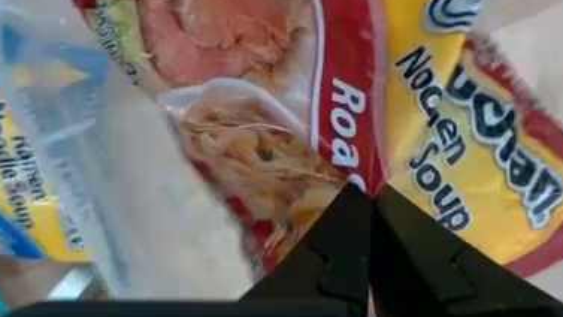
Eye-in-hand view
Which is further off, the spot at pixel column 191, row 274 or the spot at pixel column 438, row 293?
The spot at pixel column 191, row 274.
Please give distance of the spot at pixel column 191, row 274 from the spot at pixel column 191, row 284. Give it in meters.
Approximately 0.007 m.
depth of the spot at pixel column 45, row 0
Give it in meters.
Approximately 0.280 m.
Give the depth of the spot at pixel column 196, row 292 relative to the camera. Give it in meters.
Approximately 0.320 m.
